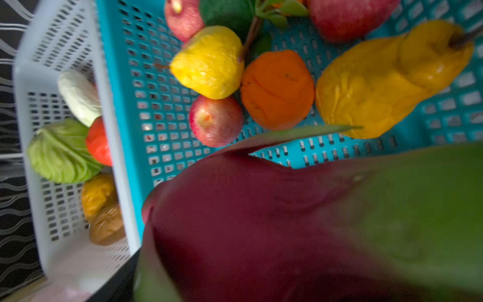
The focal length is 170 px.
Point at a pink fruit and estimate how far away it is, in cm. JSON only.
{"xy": [215, 115], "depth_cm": 16.6}
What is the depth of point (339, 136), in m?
0.164
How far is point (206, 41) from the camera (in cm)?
13.0
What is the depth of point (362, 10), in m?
0.115
